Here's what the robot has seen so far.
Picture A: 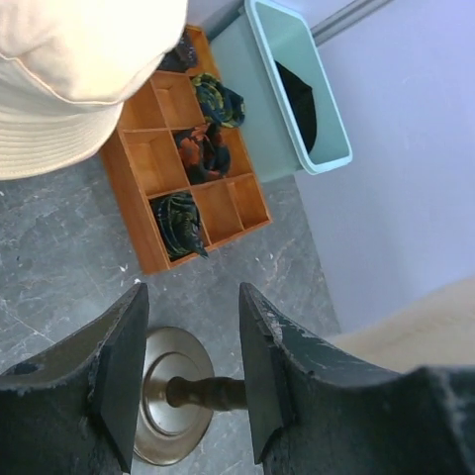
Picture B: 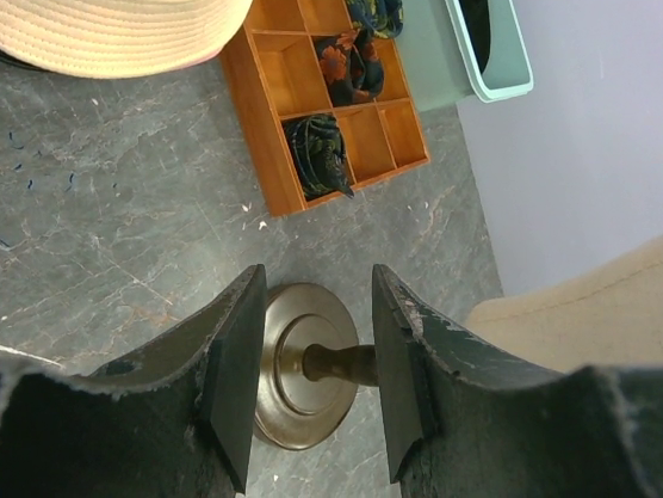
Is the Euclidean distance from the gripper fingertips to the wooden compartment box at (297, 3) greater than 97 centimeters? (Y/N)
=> N.
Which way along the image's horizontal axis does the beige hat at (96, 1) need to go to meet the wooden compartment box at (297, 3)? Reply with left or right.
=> Right.
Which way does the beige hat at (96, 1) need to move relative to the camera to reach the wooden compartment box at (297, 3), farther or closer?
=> Farther.
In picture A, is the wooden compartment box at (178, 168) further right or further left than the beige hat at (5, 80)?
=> Right.
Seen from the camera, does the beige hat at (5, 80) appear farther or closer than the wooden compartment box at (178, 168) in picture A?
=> Closer.
